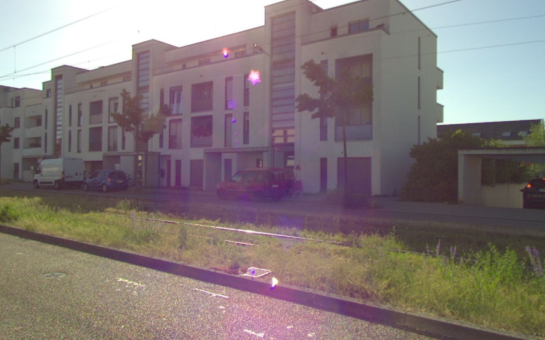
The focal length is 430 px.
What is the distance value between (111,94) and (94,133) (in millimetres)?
5429

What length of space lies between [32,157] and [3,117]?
26.6ft

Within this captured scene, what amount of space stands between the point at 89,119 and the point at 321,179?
28088 mm

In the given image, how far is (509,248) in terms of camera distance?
29.1 feet

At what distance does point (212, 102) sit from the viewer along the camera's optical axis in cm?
3402

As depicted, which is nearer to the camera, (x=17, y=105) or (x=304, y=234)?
(x=304, y=234)

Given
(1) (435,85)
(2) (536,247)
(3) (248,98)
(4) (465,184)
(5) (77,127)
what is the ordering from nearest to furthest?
(2) (536,247), (4) (465,184), (3) (248,98), (1) (435,85), (5) (77,127)

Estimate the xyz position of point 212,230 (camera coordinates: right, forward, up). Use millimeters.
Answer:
(-1505, 10566, -1444)

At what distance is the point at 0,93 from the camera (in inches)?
2274

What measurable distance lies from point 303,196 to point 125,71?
87.4ft

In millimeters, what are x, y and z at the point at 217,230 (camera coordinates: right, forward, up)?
(-1385, 10670, -1460)

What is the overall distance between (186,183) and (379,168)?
16.4m

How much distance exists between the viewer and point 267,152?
27416 millimetres

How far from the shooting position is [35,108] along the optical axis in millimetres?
54486

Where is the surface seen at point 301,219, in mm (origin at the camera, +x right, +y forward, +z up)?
(859, 13443, -1495)

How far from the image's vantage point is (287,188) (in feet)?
79.5

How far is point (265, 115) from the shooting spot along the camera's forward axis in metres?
30.7

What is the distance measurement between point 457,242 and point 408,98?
22137mm

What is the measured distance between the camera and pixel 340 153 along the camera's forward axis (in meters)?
27.6

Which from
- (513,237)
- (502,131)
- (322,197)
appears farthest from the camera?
(502,131)

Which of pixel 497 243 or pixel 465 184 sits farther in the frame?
pixel 465 184

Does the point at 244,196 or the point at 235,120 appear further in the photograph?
the point at 235,120

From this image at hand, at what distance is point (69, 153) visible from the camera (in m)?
46.4
